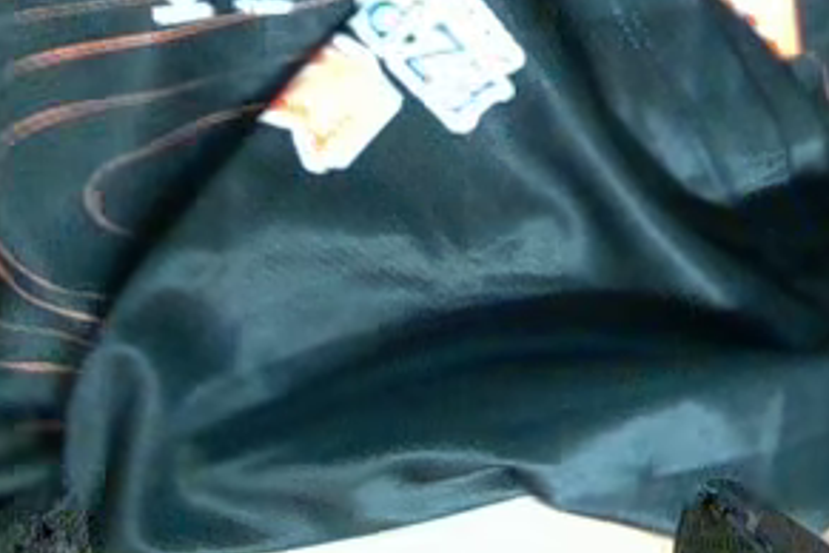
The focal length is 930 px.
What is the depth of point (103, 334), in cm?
20.8
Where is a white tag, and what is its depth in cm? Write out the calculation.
Pixel: (425, 27)
Edge pixels: (402, 81), (485, 7)
Apparent size = √((485 - 402)² + (81 - 7)²) = 111 px
Actual size ≈ 2.4 cm
Depth = focal length · actual size / apparent size = 930 · 2.4 / 111 = 20.1 cm
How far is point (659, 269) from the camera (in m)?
0.229
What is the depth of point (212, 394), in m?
0.217
